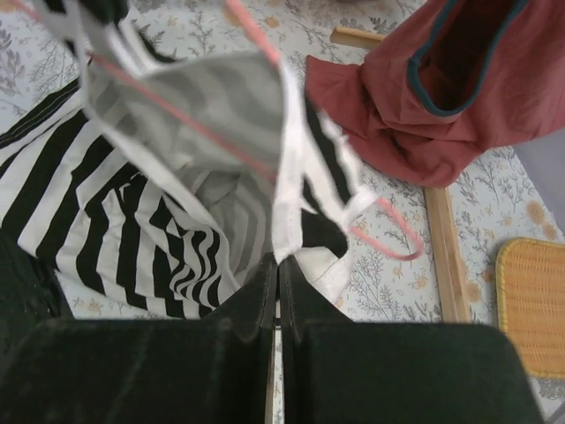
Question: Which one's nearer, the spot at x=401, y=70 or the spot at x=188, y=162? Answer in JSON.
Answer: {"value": "spot at x=188, y=162"}

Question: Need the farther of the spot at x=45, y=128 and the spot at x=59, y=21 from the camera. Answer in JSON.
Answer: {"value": "spot at x=45, y=128"}

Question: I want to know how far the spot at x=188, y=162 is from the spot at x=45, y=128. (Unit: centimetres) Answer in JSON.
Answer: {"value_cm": 24.6}

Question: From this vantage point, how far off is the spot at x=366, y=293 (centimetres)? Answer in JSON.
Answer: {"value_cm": 46.0}

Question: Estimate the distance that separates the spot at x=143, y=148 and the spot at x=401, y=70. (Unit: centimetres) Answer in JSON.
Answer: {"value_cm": 29.5}

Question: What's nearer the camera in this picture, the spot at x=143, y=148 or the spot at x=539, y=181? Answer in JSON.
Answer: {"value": "spot at x=143, y=148"}

